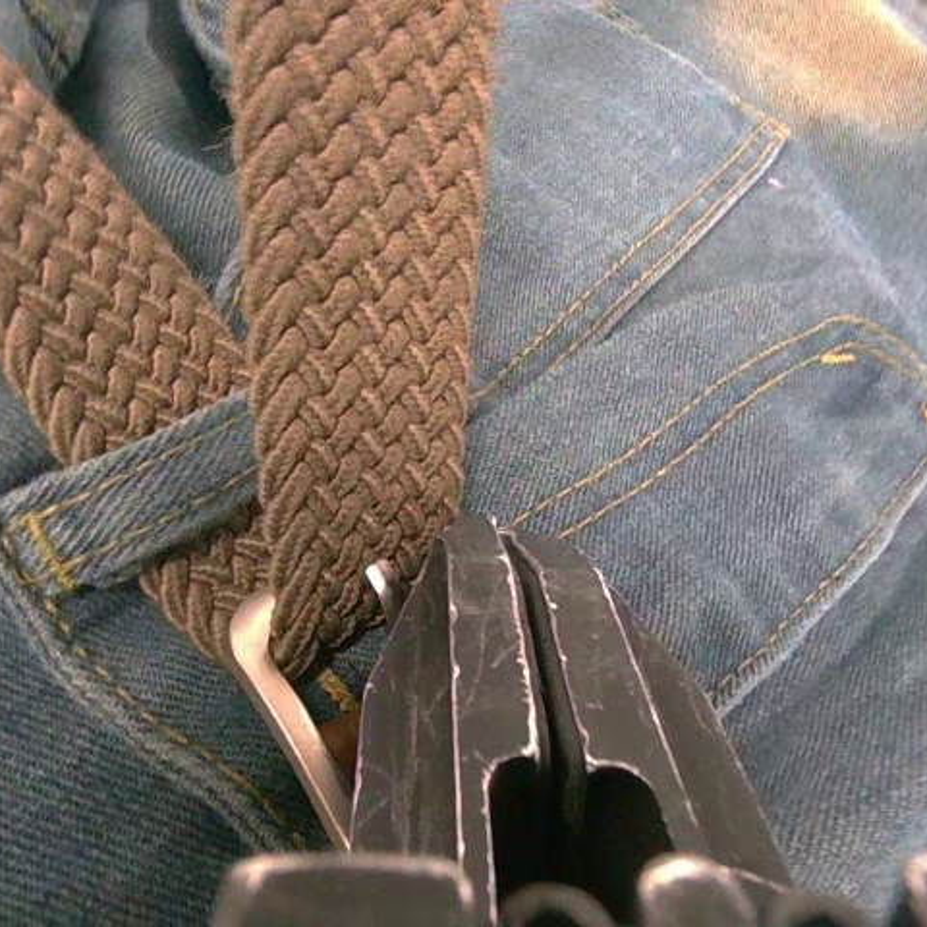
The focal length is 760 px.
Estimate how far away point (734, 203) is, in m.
0.19
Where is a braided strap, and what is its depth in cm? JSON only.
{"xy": [360, 95], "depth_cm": 8.0}
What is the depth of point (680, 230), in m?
0.18
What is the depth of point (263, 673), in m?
0.09
